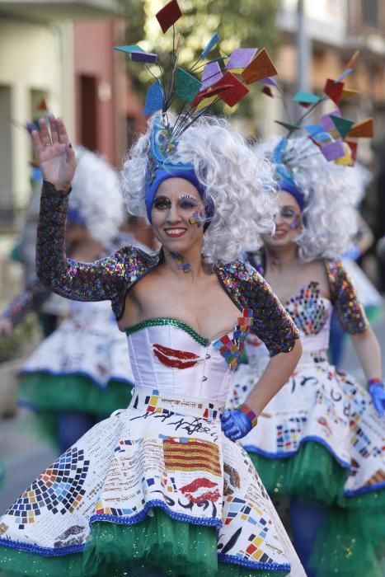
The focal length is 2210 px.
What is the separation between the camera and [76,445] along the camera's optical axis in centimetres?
682

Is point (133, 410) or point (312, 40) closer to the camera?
point (133, 410)

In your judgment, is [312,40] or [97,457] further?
[312,40]

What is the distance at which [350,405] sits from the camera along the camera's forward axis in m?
9.20

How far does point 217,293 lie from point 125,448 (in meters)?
0.75

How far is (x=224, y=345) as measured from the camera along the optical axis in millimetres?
6951

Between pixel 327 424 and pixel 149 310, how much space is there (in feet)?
6.91

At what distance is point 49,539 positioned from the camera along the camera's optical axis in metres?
6.47

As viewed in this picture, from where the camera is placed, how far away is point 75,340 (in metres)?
12.2

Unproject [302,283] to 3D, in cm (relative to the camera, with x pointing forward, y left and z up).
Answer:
(937, -47, 2)

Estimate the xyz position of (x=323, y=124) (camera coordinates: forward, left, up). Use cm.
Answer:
(890, -53, 66)

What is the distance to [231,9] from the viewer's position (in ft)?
84.6

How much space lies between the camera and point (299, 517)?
29.0ft

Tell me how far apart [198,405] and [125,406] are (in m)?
4.63

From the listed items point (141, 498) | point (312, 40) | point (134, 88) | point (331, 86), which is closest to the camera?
point (141, 498)

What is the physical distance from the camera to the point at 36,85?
101ft

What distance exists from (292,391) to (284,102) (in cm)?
133

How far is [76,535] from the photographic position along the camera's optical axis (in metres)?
6.43

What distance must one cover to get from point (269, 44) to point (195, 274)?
21.3 metres

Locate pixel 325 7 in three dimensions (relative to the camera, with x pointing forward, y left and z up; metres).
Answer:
(59.14, -3.55, 7.53)

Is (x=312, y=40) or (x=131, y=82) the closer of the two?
(x=131, y=82)

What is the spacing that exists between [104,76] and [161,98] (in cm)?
2977

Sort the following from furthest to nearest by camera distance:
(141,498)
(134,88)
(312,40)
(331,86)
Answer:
1. (312,40)
2. (134,88)
3. (331,86)
4. (141,498)
